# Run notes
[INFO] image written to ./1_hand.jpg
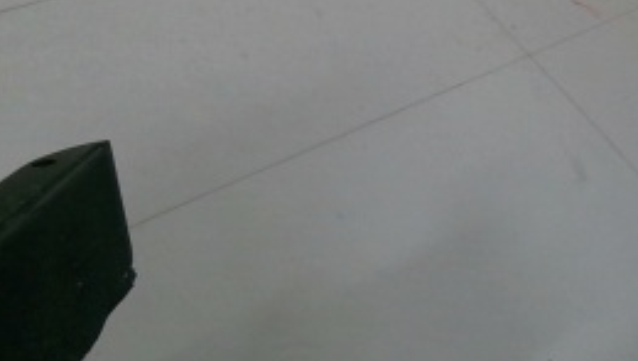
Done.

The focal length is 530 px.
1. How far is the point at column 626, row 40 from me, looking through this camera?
Roughly 20.5 centimeters.
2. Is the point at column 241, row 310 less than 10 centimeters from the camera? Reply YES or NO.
NO.
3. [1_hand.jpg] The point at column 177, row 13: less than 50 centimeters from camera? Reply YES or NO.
YES.
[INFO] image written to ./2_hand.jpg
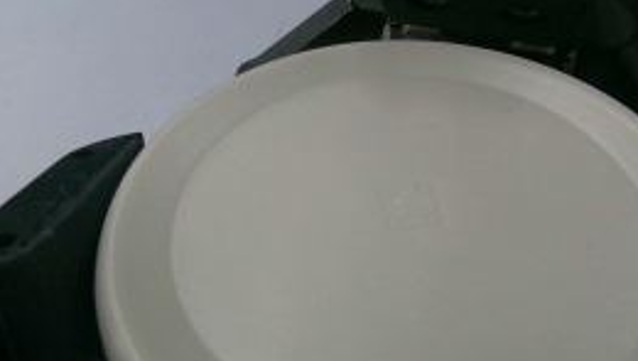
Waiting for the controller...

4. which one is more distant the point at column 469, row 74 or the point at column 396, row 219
The point at column 469, row 74.
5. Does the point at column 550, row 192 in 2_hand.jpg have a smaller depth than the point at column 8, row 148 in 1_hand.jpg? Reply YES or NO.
YES.
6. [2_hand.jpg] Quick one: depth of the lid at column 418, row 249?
Roughly 7.1 centimeters.
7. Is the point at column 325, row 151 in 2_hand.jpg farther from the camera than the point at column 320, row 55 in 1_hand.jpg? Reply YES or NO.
NO.
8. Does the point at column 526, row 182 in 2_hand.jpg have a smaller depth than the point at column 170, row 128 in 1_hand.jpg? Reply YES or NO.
YES.
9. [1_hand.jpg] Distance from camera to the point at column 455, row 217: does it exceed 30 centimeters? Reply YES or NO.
NO.
